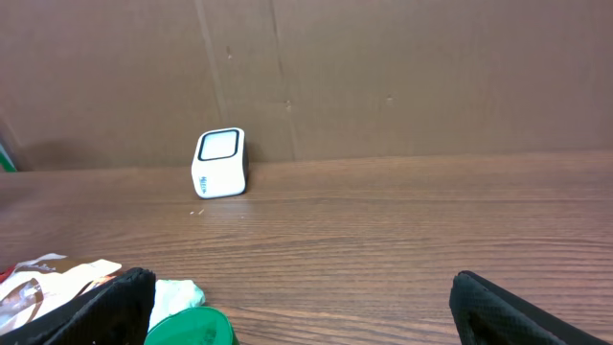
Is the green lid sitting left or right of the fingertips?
left

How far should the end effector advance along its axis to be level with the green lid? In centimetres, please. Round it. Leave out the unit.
7

